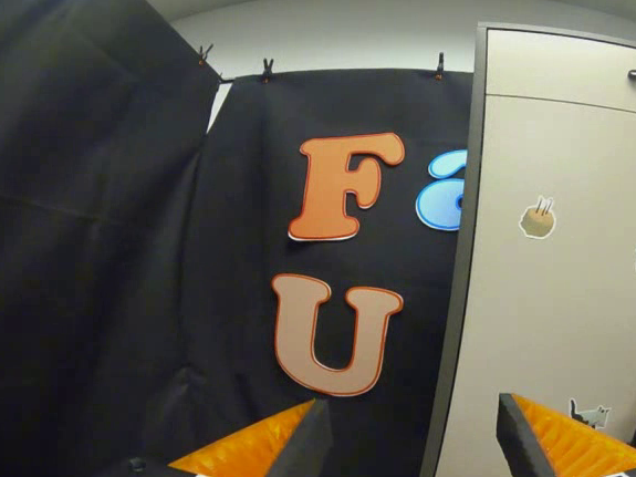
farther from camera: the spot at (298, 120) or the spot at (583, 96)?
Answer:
When the spot at (298, 120) and the spot at (583, 96) are compared by camera distance, the farther is the spot at (298, 120).
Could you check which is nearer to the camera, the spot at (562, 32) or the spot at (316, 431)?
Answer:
Out of the spot at (562, 32) and the spot at (316, 431), closest to the camera is the spot at (316, 431).
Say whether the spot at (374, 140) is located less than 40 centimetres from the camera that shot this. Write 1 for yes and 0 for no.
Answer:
0
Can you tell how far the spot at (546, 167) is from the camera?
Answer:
The distance between the lens and the spot at (546, 167) is 32.1 centimetres.
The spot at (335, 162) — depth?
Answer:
The range from the camera to the spot at (335, 162) is 90.5 centimetres.
